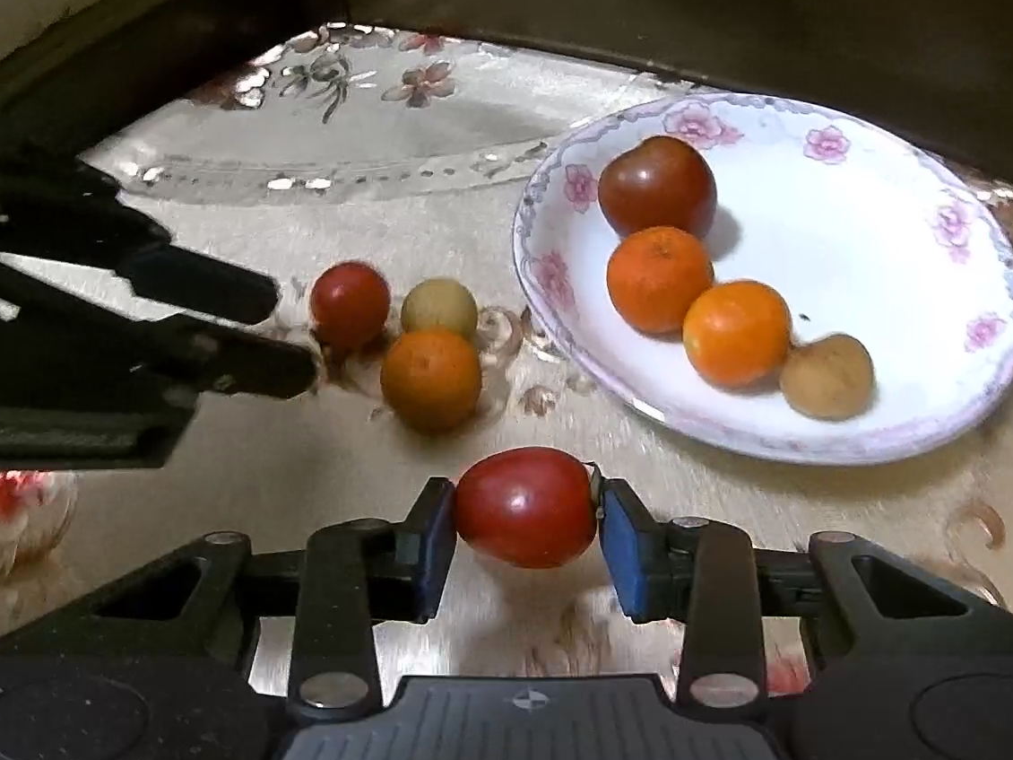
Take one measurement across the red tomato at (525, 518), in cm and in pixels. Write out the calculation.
Physical span: about 2.5 cm
Edge pixels: (521, 448), (529, 569)
Span in the image = sqrt((529 - 521)^2 + (569 - 448)^2) = 121 px
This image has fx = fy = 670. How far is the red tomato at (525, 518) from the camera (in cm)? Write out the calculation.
Depth = focal length * physical span / span in the image = 670 * 2.5 / 121 = 13.8 cm
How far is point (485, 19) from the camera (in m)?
0.347
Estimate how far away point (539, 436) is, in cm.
20.1
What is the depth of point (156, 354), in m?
0.140
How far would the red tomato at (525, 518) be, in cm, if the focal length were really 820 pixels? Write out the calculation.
Depth = focal length * physical span / span in the image = 820 * 2.5 / 121 = 16.9 cm
